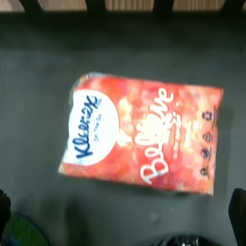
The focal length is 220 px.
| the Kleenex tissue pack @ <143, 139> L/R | right |
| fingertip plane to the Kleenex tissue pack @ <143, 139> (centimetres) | 1.7 |
